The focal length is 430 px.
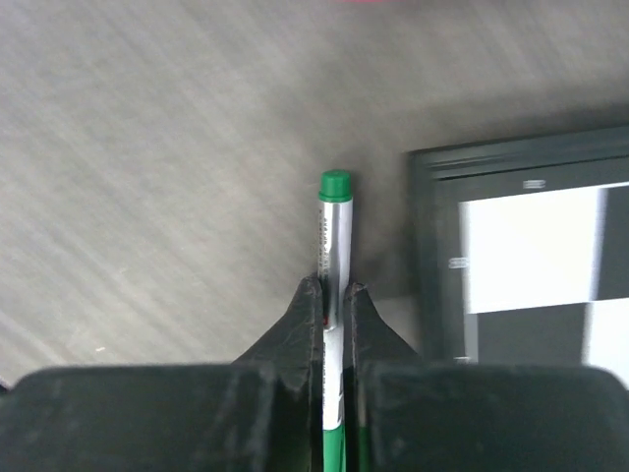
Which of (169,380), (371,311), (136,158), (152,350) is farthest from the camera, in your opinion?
(152,350)

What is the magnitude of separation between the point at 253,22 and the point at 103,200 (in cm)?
7.5

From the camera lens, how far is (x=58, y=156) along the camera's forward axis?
5.52 inches

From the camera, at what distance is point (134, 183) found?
0.463ft

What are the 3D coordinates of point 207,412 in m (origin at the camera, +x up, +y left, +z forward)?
(-0.013, 0.008, 0.032)

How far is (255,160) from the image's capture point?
5.28 inches

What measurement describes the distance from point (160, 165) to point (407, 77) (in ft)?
0.264

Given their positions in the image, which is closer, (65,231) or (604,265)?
(604,265)

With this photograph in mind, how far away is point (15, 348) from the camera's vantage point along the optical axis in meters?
0.173

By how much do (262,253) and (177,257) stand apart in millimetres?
30

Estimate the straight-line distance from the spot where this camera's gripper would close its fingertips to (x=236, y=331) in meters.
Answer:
0.041

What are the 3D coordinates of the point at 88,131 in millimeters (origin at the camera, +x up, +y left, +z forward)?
(32, 69, 136)

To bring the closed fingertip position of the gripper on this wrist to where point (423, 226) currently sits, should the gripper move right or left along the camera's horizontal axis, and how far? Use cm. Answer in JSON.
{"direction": "right", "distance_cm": 2.3}

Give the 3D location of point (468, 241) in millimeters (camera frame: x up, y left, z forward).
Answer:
(-2, -44, 118)

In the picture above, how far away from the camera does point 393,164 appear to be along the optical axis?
13.0cm

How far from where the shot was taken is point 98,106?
133 mm

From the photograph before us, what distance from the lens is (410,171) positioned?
13.0 cm

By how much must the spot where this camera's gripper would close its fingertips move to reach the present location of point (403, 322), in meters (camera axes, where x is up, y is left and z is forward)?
(-0.011, -0.024, 0.002)

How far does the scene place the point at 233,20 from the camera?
11.9cm

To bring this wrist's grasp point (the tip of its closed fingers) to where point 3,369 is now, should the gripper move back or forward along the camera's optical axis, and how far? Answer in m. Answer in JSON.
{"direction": "forward", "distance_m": 0.029}

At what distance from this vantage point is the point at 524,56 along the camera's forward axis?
114 mm

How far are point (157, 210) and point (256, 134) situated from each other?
0.043 meters

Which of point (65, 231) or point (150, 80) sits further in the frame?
point (65, 231)

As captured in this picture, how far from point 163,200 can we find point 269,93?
50 millimetres

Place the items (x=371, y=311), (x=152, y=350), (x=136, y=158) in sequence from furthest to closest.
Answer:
1. (x=152, y=350)
2. (x=136, y=158)
3. (x=371, y=311)

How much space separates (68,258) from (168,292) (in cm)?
3.6

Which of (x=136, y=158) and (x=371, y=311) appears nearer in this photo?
(x=371, y=311)
